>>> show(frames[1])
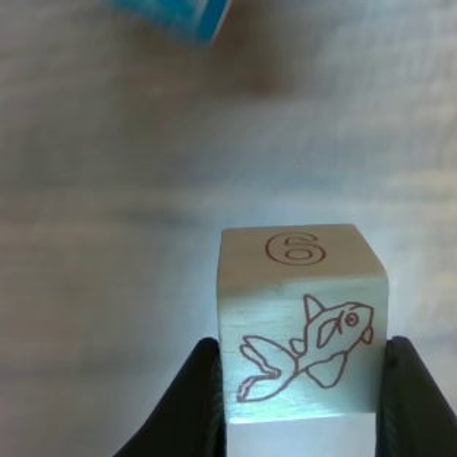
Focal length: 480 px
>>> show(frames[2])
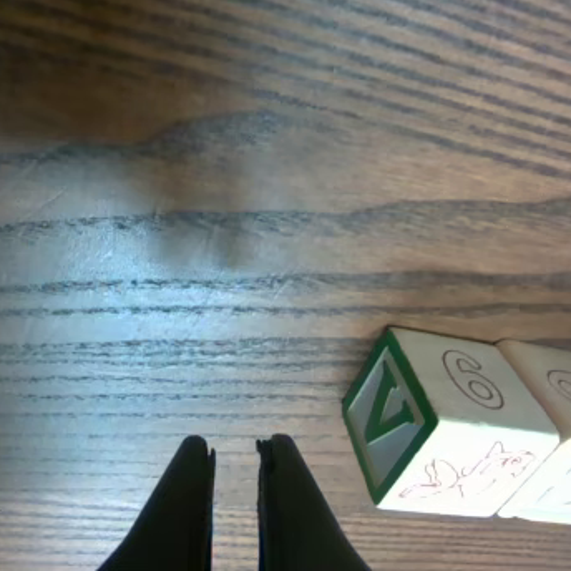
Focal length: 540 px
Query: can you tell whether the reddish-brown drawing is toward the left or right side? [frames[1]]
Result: right
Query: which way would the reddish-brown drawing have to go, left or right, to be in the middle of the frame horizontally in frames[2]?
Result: left
